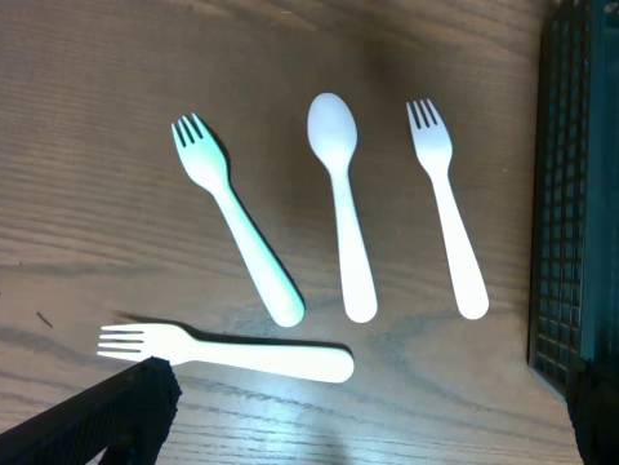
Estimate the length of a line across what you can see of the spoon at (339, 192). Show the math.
True size ≈ 16.1 cm
Opposite edges: (327, 93), (356, 322)
Size in pixels = √((356 − 327)² + (322 − 93)²) = 231 px
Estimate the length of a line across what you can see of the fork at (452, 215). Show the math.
True size ≈ 15.9 cm
Opposite edges: (421, 101), (480, 317)
Size in pixels = √((480 − 421)² + (317 − 101)²) = 224 px
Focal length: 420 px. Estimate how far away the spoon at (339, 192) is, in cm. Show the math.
Depth = focal length × true size ÷ size in pixels = 420 × 16.1 ÷ 231 = 29.3 cm
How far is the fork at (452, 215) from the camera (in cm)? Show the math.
Depth = focal length × true size ÷ size in pixels = 420 × 15.9 ÷ 224 = 29.8 cm
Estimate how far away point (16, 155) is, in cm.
27.3
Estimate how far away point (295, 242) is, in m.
0.287
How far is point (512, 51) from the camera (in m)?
0.311
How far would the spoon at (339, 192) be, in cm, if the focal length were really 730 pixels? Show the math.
Depth = focal length × true size ÷ size in pixels = 730 × 16.1 ÷ 231 = 50.9 cm
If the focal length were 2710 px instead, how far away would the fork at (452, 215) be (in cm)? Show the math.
Depth = focal length × true size ÷ size in pixels = 2710 × 15.9 ÷ 224 = 192.4 cm
